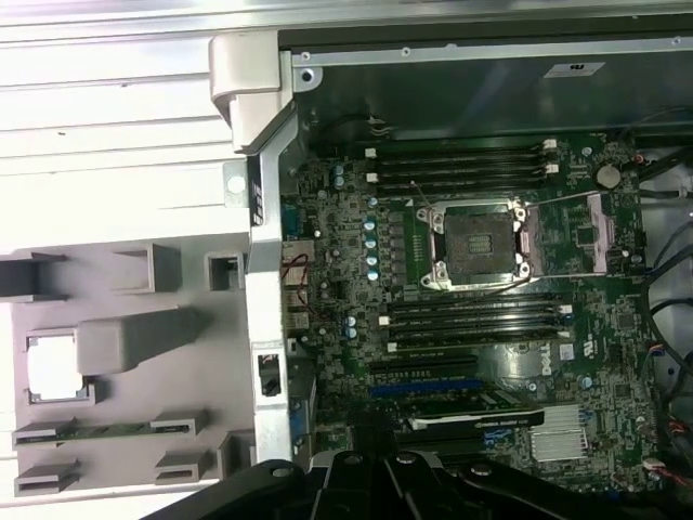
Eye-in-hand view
Input: Can you tell how much farther the camera is from the surface at (457, 196) than from the surface at (304, 455)?
Output: 117 millimetres.
Input: How far is the surface at (131, 199) from me, looking through this camera?
Output: 374 millimetres.
Input: Along the viewing direction, how far away is the surface at (597, 221)?
Output: 303 millimetres.
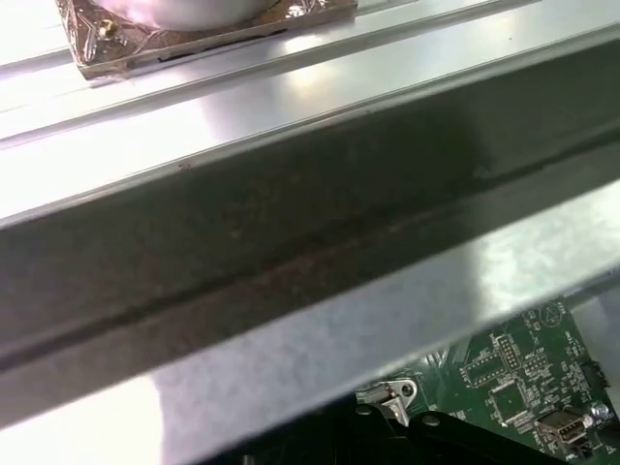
Input: How far is the surface at (498, 404) from me, looking through this camera?
Output: 182 millimetres.
Input: Along the viewing direction, how far away is the surface at (292, 33)?
Output: 223 millimetres.
